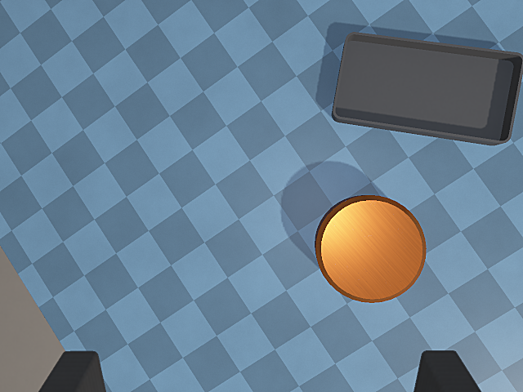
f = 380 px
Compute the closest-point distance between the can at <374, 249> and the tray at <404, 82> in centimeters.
5.8
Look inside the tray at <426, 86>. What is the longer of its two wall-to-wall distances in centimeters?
13.8
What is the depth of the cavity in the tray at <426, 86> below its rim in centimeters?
1.3
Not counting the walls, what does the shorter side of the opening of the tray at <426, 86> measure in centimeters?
6.9
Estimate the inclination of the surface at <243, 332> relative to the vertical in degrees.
90
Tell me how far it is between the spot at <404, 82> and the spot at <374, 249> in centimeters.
14.6
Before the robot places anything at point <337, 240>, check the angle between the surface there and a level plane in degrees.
0
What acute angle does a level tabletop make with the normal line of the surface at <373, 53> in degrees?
90
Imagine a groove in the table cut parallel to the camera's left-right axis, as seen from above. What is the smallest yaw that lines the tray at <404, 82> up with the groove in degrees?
10
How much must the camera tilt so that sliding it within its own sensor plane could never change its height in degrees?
6
